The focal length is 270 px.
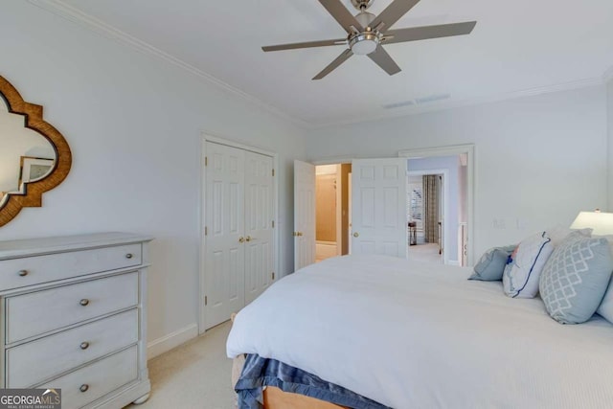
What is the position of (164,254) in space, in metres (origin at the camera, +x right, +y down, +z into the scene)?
(-1.30, 0.46, 2.47)

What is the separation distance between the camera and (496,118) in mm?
3365

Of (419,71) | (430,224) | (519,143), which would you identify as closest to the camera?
(419,71)

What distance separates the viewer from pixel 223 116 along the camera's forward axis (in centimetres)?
310

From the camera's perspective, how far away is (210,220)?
291 cm

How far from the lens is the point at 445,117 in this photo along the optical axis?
3.64 metres

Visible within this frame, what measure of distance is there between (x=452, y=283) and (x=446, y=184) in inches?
185

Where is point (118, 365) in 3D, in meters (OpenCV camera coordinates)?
(-1.17, 1.00, 1.68)

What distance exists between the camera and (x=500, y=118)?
3344 mm

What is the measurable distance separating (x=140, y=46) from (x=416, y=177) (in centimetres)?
911

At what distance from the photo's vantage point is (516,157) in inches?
128

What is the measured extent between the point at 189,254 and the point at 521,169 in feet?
12.8

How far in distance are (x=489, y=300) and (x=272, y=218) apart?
2850 millimetres

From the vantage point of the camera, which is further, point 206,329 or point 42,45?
point 206,329

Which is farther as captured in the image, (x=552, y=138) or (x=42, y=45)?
(x=552, y=138)

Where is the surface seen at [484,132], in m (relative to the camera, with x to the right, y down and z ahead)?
(2.25, -0.91, 3.43)

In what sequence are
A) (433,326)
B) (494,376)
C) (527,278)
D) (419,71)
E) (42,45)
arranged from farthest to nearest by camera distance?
(419,71), (42,45), (527,278), (433,326), (494,376)

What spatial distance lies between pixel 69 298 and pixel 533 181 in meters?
4.39

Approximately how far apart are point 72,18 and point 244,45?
3.89ft

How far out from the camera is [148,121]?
2.36 meters

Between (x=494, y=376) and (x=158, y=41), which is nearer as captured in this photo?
(x=494, y=376)

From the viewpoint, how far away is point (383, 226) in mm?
3908

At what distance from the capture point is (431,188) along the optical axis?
9352 mm
